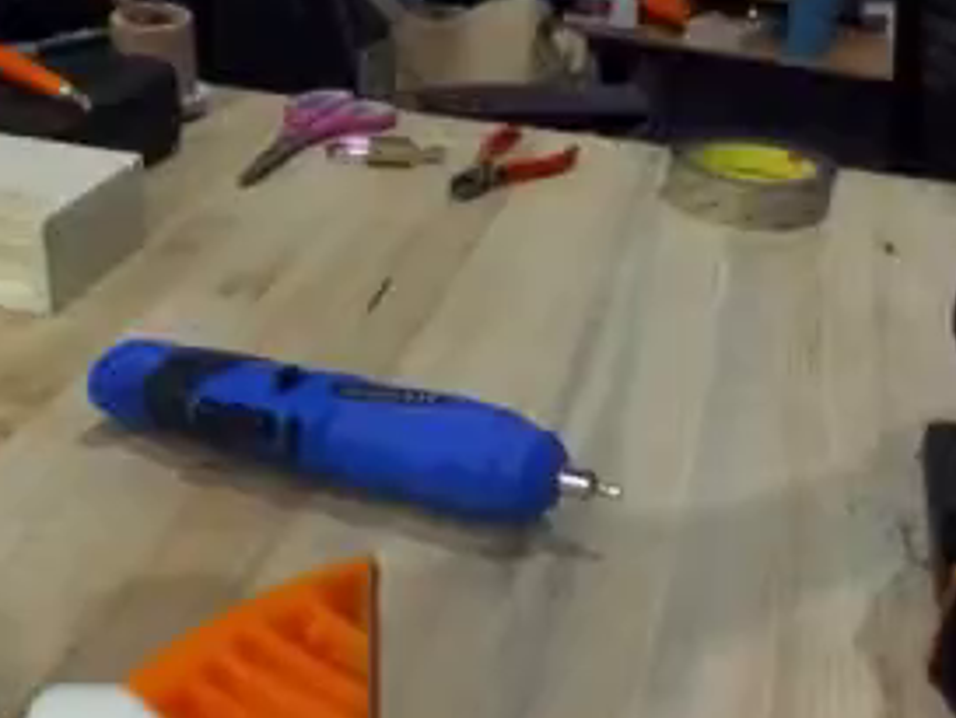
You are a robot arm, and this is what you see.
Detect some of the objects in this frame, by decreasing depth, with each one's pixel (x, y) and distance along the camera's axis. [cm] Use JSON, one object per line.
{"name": "pink scissors", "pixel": [306, 120], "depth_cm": 91.5}
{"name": "red pliers", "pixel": [492, 166], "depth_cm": 85.6}
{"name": "tape roll", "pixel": [733, 183], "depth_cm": 79.6}
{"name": "blue electric screwdriver", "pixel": [460, 457], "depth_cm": 48.3}

